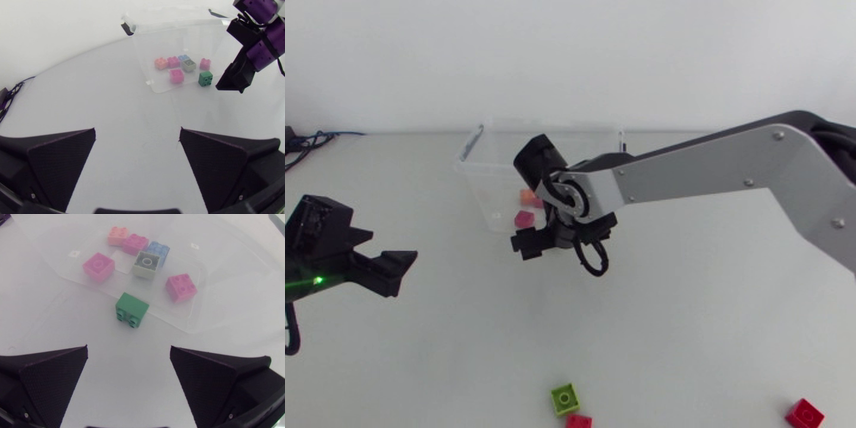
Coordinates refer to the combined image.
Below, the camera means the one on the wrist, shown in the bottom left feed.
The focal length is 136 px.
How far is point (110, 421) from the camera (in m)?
0.123
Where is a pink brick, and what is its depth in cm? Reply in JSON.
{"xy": [180, 286], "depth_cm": 16.7}
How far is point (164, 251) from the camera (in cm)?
18.8
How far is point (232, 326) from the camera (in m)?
0.172
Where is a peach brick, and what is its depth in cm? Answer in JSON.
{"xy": [118, 236], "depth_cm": 19.6}
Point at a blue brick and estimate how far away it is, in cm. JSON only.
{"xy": [158, 250], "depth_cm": 18.6}
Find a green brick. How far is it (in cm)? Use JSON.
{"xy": [131, 309], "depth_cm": 14.2}
